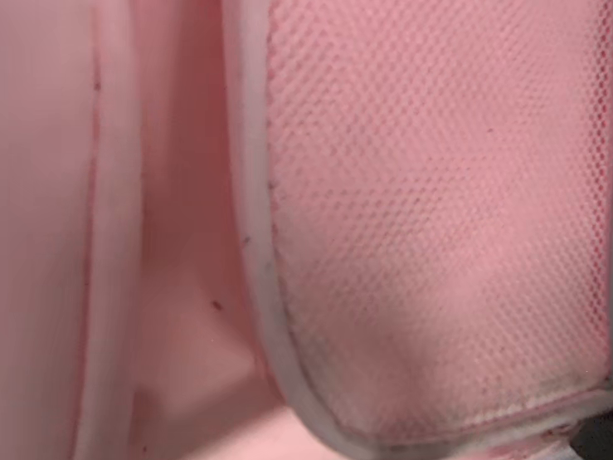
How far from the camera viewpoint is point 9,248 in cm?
8.7

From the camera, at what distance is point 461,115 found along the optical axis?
9.7 centimetres

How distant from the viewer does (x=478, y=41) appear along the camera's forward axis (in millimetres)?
94

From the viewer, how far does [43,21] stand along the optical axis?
78 millimetres

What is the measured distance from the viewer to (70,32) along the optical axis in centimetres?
7.9

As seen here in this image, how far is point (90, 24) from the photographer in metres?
0.08

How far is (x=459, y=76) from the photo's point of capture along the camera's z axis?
95mm

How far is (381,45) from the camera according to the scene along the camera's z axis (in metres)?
0.09
